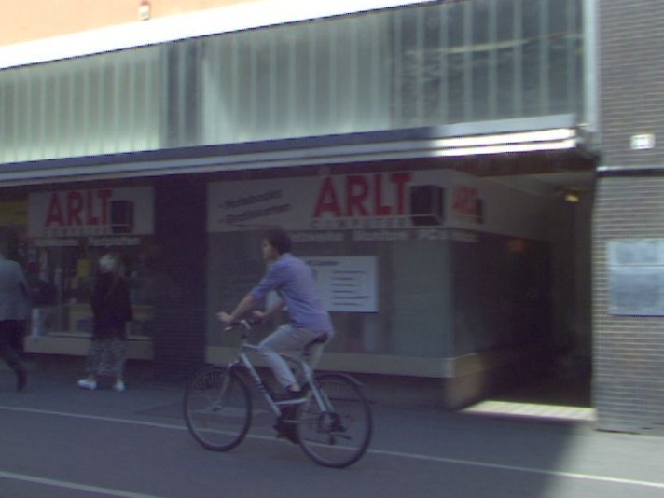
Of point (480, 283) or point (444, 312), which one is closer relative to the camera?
point (444, 312)

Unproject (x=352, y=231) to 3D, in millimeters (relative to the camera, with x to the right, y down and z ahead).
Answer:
(216, -186, 10444)

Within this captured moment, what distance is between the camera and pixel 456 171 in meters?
10.0

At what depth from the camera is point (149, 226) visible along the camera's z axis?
1172 cm

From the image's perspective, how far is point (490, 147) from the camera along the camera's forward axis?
8749mm

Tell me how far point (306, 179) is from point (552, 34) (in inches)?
122

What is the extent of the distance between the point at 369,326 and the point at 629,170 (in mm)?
3155

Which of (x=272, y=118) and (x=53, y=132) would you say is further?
(x=53, y=132)

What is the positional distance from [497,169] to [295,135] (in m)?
2.40

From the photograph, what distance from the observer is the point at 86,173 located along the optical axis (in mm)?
10870

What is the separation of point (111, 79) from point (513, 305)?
6.31m

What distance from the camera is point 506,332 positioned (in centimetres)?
1169

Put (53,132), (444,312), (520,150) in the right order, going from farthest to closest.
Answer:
(53,132), (444,312), (520,150)

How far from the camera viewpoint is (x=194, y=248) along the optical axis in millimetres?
11338

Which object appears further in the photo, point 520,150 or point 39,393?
point 39,393

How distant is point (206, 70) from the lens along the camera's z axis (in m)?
11.4

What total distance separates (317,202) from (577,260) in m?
6.25

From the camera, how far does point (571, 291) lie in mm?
15141

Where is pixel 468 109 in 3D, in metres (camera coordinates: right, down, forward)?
(1.43, -1.42, 9.89)

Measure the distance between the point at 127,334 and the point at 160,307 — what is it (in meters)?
0.61

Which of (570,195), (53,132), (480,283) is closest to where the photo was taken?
(480,283)

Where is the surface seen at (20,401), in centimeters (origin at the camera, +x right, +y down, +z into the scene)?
(-357, 168, 1023)

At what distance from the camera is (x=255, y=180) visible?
1100cm
